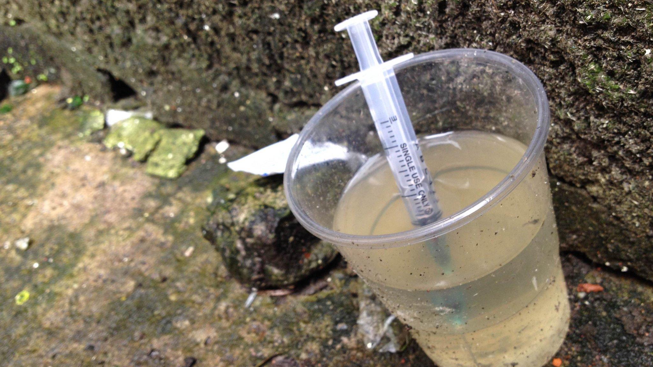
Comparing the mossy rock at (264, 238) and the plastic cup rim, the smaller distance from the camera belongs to the plastic cup rim.
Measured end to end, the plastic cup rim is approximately 7 cm.
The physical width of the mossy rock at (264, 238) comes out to 5 cm.
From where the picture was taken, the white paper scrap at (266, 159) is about 30 cm away.
